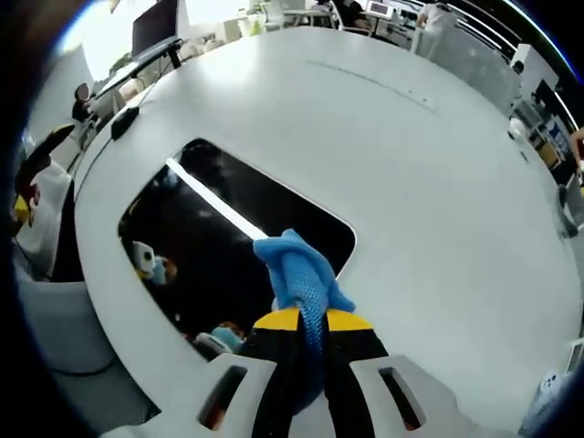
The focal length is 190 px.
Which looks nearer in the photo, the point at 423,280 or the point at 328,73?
the point at 423,280

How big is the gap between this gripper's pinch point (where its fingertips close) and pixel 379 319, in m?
0.051

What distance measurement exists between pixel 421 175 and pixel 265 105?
8.80 inches

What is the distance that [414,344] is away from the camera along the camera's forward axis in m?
0.118

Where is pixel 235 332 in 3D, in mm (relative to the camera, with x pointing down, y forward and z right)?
(80, 120, -50)

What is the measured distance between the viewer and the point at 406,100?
25.6 cm

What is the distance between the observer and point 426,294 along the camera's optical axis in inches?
5.33

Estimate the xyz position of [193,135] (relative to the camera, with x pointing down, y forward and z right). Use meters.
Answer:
(-0.119, 0.209, -0.148)

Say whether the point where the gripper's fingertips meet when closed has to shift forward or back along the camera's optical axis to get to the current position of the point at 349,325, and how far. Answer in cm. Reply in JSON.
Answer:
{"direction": "back", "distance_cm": 4.6}

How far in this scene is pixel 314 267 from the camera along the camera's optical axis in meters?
0.121

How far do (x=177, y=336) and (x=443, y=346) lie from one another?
0.237 meters

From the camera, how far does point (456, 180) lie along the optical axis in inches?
7.35

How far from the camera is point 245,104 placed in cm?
23.4

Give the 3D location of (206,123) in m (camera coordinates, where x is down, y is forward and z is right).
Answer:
(-0.141, 0.219, -0.136)

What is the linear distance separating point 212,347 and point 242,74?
0.437 meters

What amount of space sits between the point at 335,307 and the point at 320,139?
0.565ft

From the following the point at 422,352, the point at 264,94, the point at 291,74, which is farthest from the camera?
the point at 291,74

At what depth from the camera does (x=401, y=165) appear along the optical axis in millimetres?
189

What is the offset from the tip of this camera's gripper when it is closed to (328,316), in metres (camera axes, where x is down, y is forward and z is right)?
(-0.006, -0.034, 0.002)

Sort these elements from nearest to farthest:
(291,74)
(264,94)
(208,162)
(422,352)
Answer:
(422,352), (208,162), (264,94), (291,74)

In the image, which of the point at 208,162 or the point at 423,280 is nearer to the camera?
the point at 423,280

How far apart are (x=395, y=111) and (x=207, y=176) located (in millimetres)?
276

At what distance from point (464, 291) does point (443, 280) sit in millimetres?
33

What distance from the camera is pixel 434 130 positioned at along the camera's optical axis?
22.6 cm

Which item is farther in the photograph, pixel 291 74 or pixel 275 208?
pixel 291 74

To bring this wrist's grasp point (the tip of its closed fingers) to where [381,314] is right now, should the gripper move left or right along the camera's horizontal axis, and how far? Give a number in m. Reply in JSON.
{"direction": "right", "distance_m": 0.050}

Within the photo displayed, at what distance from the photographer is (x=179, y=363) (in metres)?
0.108
